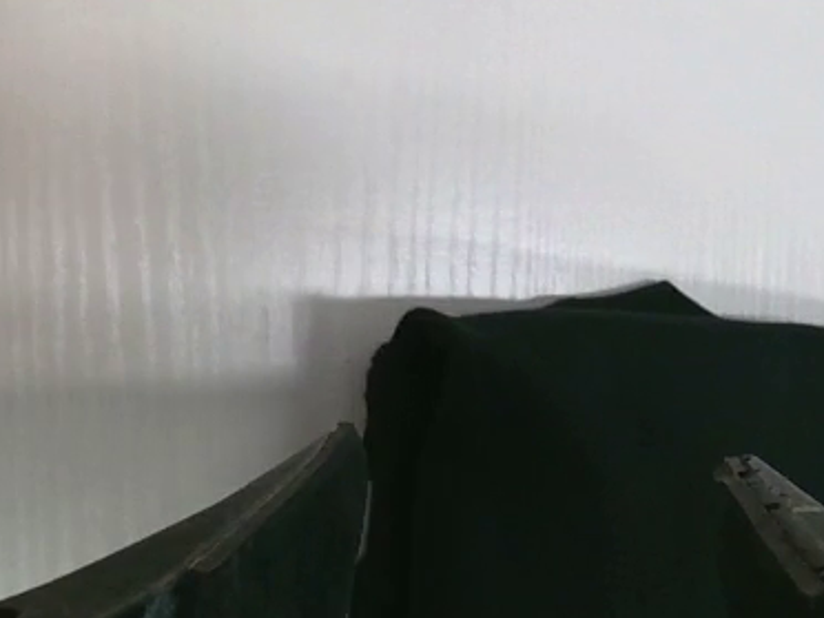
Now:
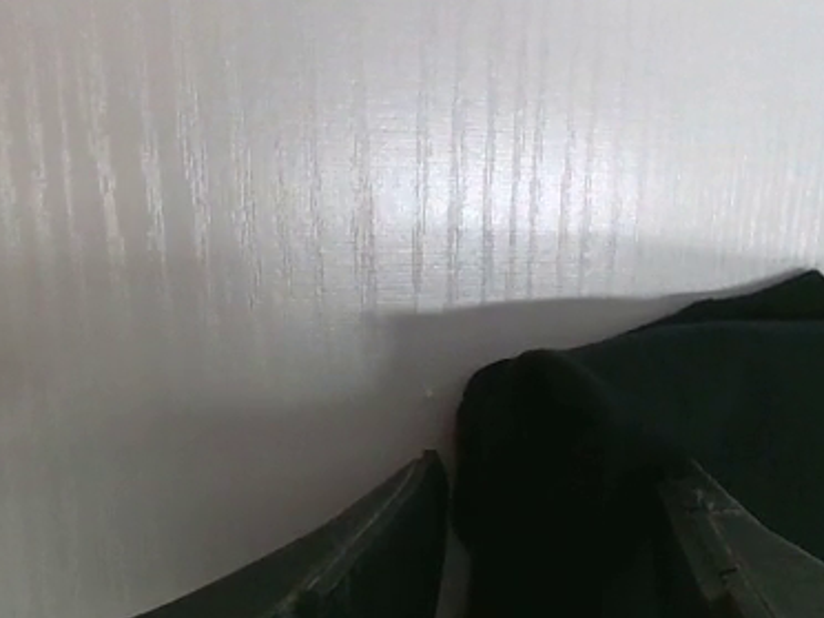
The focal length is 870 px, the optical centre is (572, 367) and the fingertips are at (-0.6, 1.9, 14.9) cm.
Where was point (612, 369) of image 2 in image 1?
[501, 342]
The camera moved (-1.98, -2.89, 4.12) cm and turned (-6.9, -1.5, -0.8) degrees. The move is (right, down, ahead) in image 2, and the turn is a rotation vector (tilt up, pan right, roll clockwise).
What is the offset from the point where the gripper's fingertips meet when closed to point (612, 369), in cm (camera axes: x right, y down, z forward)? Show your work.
In image 1: (501, 342)
Lens distortion: small
With the camera's turn undone = (501, 342) rotated by (6.9, 1.5, 0.8) degrees = (524, 236)
Shift in y = 236 - 369 = -133 px
Pixels from centre = 236 - 367 = -131 px
Depth = (focal length * move down - pixels from centre * move ahead) / shift = (870 * (-2.89) - (-131) * 4.12) / (-133) = (-2514.3 - (-539.72)) / (-133) = -1974.58 / (-133) = 14.8 cm
Right of the camera = (x - centre x) * depth / focal length = (612 - 572) * 14.8 / 870 = 0.7 cm
Down from the camera = (y - centre y) * depth / focal length = (369 - 367) * 14.8 / 870 = 0.0 cm
From the fingertips = (right, down, depth) - fingertips = (0.7, 0.0, 14.8) - (-0.6, 1.9, 14.9) = (1.3, -1.9, -0.1) cm
If I closed now, would that point be between the fingertips? maybe
